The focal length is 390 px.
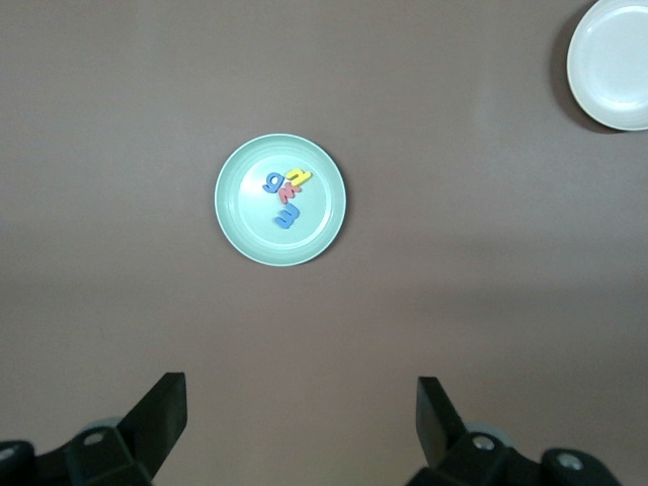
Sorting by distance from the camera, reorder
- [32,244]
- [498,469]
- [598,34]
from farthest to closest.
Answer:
[32,244]
[598,34]
[498,469]

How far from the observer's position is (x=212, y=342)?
2.146 ft

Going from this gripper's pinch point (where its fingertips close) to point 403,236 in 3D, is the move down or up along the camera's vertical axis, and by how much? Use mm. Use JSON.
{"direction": "up", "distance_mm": 79}

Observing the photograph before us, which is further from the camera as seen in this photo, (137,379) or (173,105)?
(137,379)

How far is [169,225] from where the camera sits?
24.89 inches

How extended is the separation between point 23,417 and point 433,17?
94.8cm

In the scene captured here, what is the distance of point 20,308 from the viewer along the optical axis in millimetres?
659

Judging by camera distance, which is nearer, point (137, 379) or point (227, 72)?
point (227, 72)

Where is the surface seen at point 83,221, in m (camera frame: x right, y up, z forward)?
(-0.398, 0.043, 0.636)

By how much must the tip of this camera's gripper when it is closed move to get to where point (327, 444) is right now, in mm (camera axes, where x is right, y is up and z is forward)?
(11, -277, 505)

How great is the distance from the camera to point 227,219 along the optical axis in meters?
0.61

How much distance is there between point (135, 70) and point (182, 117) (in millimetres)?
103

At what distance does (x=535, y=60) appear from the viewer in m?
0.58

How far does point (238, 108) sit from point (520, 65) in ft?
1.42

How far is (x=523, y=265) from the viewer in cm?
61.8

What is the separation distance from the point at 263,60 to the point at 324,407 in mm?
567

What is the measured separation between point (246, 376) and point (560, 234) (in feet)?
1.82

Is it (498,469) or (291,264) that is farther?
(291,264)

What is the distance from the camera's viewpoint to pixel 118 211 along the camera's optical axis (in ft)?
2.08

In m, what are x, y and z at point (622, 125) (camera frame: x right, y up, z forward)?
(0.435, 0.180, 0.573)

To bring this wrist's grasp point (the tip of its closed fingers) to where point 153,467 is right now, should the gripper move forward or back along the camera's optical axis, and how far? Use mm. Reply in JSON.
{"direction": "back", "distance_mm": 44}

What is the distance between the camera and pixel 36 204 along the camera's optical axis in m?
0.64

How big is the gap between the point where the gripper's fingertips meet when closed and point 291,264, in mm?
447

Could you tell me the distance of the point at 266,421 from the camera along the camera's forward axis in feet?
2.19

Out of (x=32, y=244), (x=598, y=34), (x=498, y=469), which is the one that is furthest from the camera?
(x=32, y=244)

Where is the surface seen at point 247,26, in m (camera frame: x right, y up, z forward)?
(-0.120, 0.334, 0.590)

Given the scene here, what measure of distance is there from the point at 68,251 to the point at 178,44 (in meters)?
0.38
